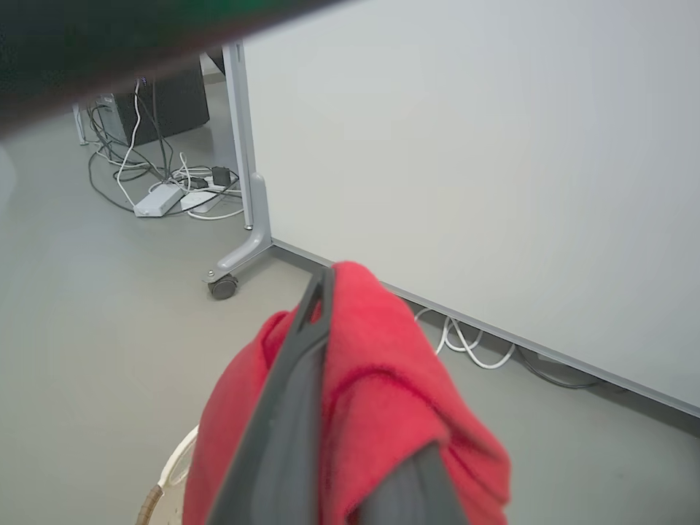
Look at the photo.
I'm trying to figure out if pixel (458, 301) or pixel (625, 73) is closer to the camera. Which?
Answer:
Pixel (625, 73).
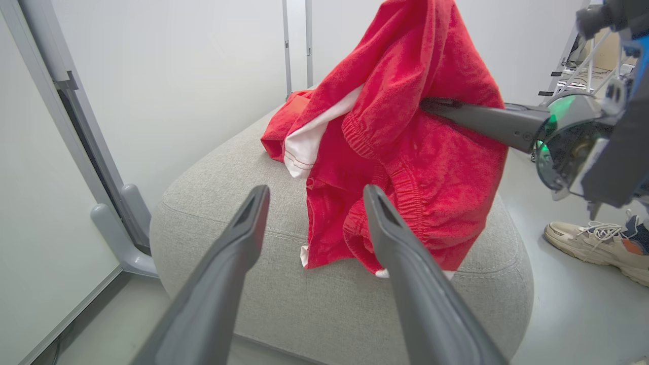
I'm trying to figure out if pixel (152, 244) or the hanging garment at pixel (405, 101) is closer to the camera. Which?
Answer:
The hanging garment at pixel (405, 101).
